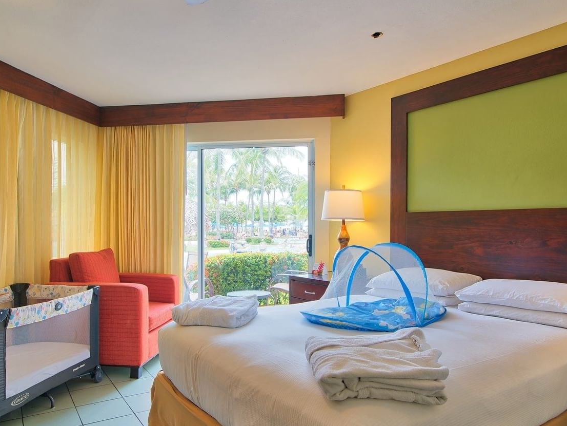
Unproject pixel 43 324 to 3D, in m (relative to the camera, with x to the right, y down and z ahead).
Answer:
(-1.66, 0.77, 2.95)

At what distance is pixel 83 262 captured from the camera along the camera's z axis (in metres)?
3.63

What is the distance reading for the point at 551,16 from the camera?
104 inches

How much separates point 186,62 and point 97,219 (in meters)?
2.20

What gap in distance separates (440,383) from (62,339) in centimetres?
273

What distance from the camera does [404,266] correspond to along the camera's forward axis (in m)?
2.59

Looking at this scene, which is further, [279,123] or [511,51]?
[279,123]

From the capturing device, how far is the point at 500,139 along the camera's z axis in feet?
10.0

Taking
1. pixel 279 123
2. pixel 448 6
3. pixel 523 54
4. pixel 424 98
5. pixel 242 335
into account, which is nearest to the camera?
pixel 242 335

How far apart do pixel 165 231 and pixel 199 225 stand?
0.37 m

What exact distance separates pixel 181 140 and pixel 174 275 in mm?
1400

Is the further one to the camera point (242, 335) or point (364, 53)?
point (364, 53)

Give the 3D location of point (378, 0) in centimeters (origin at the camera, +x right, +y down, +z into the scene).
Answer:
(52, -117, 240)

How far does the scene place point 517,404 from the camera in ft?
5.17

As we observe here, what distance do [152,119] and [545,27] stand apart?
3.54m

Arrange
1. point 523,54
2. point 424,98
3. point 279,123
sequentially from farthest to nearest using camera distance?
1. point 279,123
2. point 424,98
3. point 523,54

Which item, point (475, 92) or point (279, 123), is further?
point (279, 123)

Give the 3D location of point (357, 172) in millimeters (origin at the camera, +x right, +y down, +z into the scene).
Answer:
(695, -384, 4090)

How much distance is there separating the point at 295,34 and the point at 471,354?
216 cm

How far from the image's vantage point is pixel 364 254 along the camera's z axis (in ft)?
8.96

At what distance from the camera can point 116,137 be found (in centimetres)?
466

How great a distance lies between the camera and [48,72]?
3.55m

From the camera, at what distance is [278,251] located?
4.52 meters
